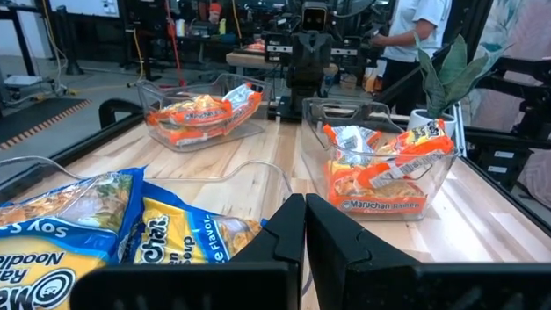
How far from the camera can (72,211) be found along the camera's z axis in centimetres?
19.4

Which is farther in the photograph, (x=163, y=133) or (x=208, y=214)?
(x=163, y=133)

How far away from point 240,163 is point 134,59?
17.007 feet

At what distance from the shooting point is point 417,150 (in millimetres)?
346

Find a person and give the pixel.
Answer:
[416, 24]

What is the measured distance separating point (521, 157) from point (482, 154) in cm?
10.6

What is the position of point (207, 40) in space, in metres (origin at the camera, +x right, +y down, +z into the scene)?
(-0.958, -1.617, 4.037)

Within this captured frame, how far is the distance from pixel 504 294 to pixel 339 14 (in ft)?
2.191

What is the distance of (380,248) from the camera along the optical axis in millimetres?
63

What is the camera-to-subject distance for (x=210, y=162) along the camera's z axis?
0.525 m

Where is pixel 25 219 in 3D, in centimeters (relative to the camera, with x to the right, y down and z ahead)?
(-16.2, 4.2, 18.3)

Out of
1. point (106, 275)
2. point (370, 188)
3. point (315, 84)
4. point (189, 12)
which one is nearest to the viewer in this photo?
point (106, 275)

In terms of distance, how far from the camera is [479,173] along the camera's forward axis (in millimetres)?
570

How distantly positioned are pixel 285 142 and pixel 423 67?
1.146ft

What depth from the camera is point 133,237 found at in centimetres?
21.0

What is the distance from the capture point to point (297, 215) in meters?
0.083

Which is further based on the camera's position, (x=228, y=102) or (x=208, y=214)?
(x=228, y=102)

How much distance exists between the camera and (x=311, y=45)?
1.797 feet
